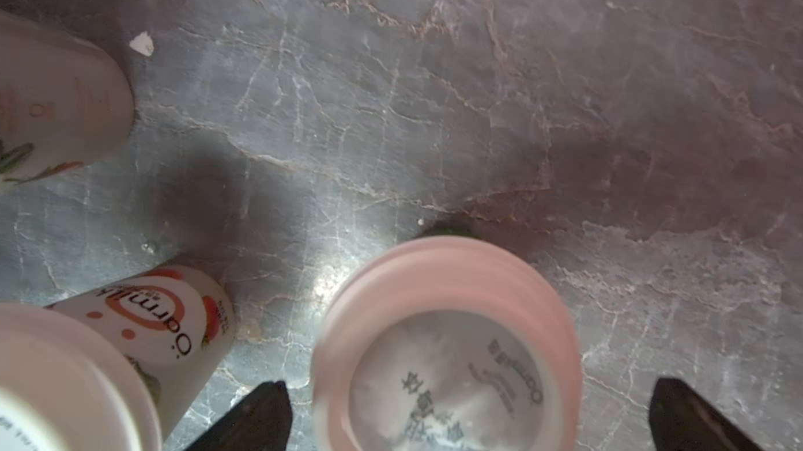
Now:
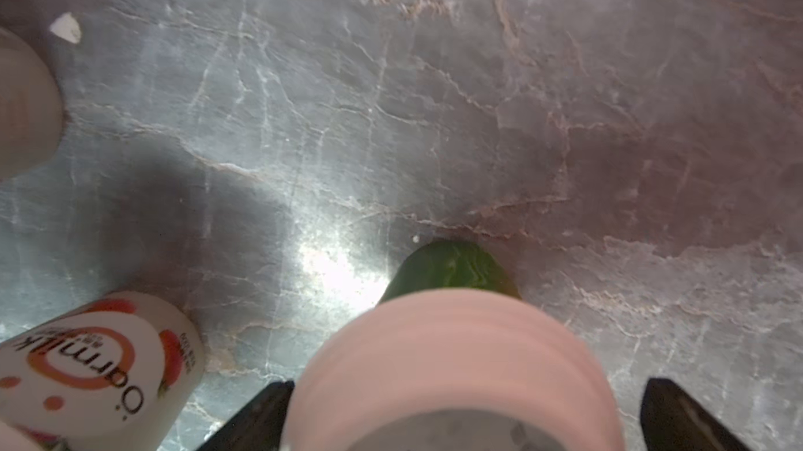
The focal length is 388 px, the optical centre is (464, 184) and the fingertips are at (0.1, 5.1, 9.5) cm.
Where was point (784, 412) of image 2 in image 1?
[751, 388]
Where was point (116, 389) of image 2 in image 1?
[171, 333]
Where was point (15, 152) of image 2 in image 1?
[98, 141]
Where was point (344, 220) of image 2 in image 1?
[360, 204]
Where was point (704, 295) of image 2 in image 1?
[672, 275]
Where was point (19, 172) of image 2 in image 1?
[96, 159]
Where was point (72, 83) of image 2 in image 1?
[143, 88]
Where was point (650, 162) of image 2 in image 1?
[620, 157]
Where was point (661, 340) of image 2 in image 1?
[636, 317]
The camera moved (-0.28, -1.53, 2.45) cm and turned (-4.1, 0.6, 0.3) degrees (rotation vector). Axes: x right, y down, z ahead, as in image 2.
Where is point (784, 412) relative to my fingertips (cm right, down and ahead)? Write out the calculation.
Match in image 1: (751, 388)
Lens distortion: small
With the camera's turn undone = (751, 388) rotated by (4.1, -0.6, -0.3) degrees = (736, 351)
Parallax in y = 351 - 412 = -61 px
Pixels from centre = 351 - 184 = 167 px
Depth = (focal length * move down - pixels from centre * move ahead) / parallax = (388 * (-1.53) - 167 * 2.45) / (-61) = (-593.64 - 409.15) / (-61) = -1002.79 / (-61) = 16.4 cm
Right of the camera: about 13.5 cm
Down from the camera: about 9.0 cm
From the fingertips = (right, down, depth) - fingertips = (13.5, 9.0, 16.4) - (0.1, 5.1, 9.5) = (13.4, 3.9, 6.9) cm
If I closed now, would that point be between the fingertips? no
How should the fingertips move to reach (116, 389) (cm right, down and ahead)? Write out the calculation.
Match in image 1: (171, 333)
Lens distortion: small
With the camera's turn undone = (171, 333) rotated by (4.1, -0.6, -0.3) degrees = (173, 304)
Parallax in y = 304 - 389 = -85 px
Pixels from centre = 304 - 184 = 120 px
Depth = (focal length * move down - pixels from centre * move ahead) / parallax = (388 * (-1.53) - 120 * 2.45) / (-85) = (-593.64 - 294) / (-85) = -887.64 / (-85) = 10.4 cm
Right of the camera: about -9.4 cm
Down from the camera: about 5.1 cm
From the fingertips = (right, down, depth) - fingertips = (-9.4, 5.1, 10.4) - (0.1, 5.1, 9.5) = (-9.5, 0.0, 0.9) cm
If I closed now, would that point be between the fingertips? no
